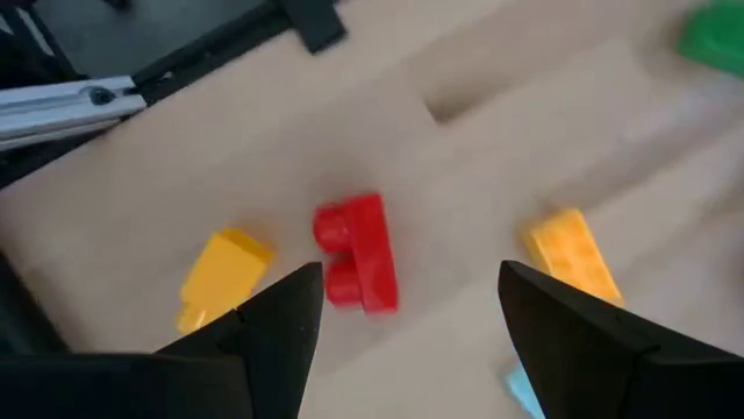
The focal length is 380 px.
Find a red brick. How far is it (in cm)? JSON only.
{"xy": [353, 251], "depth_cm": 19.7}
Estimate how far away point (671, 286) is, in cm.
24.3
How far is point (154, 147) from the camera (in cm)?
21.1
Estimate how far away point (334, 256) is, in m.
0.222
